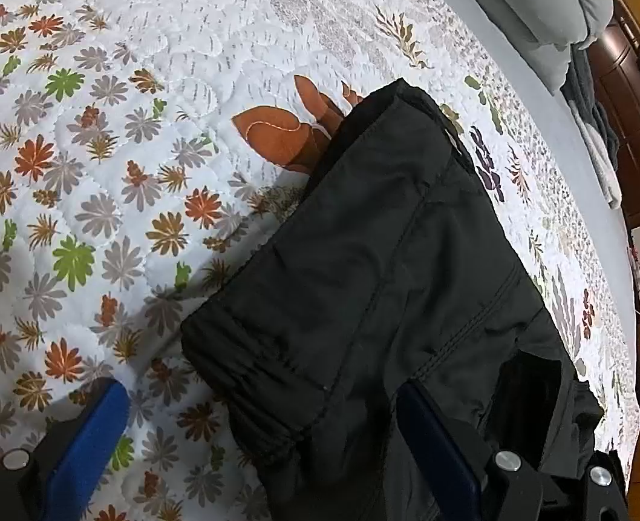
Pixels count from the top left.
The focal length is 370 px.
camera to the spot at column 167, row 292 distance pls
Answer in millimeters. Reply in plain English.
The depth of the spot at column 167, row 292 is 111 millimetres.

Work out how far the spot at column 418, row 94 is from the camera's viewpoint. Answer in millimeters. Reply in plain English.
Relative to the camera, the spot at column 418, row 94 sits at a depth of 151 millimetres.

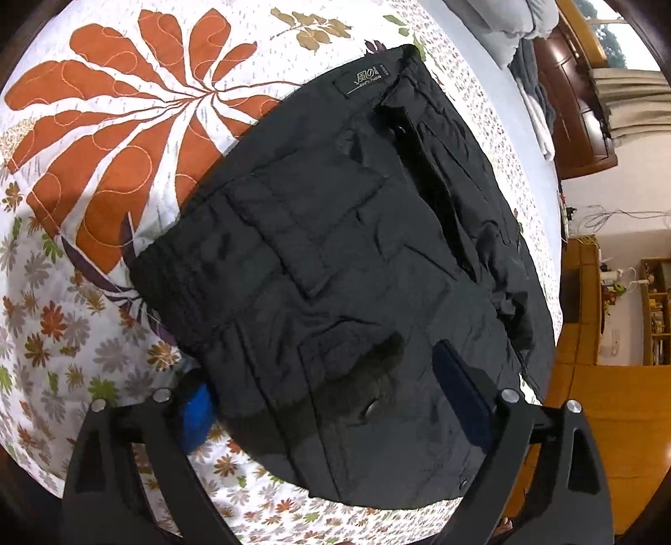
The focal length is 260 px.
camera to the spot at column 238, row 325 distance pls
Answer in millimeters. Reply in plain English.
The depth of the spot at column 238, row 325 is 88 millimetres.

Work out how far the spot at column 401, row 393 is from the camera's viewpoint. Answer in millimeters. Reply in plain English.
Relative to the camera, the spot at column 401, row 393 sits at a depth of 134 millimetres.

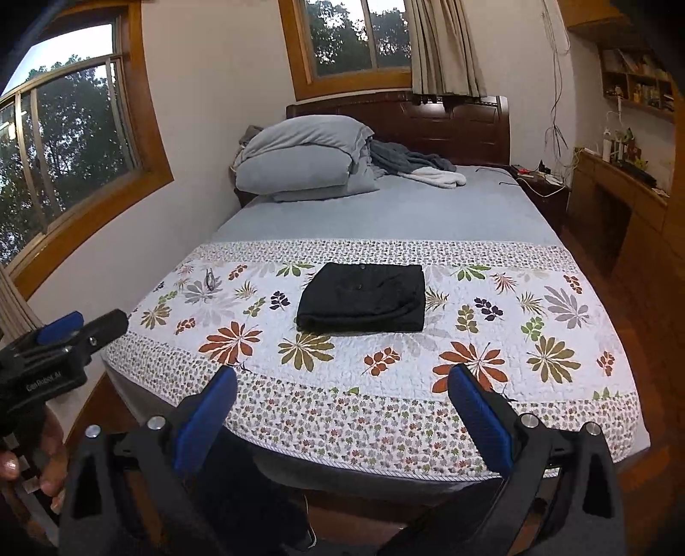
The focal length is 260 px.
camera to the spot at column 349, row 154 distance pls
Answer in millimeters. Reply in plain English.
The depth of the spot at column 349, row 154 is 1241 millimetres.

Work out how far the spot at column 398, row 511 is from the camera's viewpoint. Answer in millimeters. Reply in plain English.
Relative to the camera, the spot at column 398, row 511 sits at a depth of 607 millimetres.

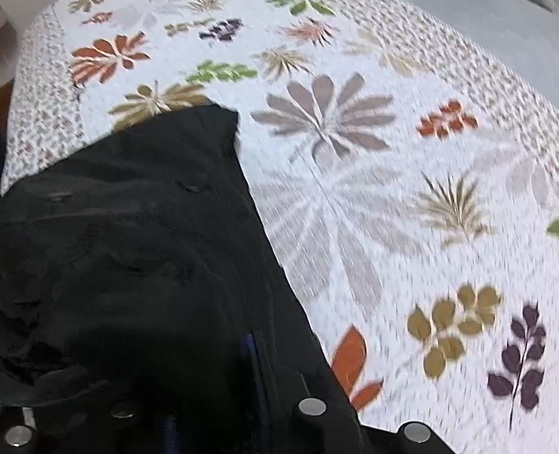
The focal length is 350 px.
camera to the spot at column 232, row 81 distance pls
Answer in millimeters. Reply in plain English.
The depth of the spot at column 232, row 81 is 452 millimetres.

Work out how far the spot at column 480, row 172 is from the camera's viewpoint. Answer in millimeters. Reply in plain English.
Relative to the camera, the spot at column 480, row 172 sits at a depth of 337 millimetres.

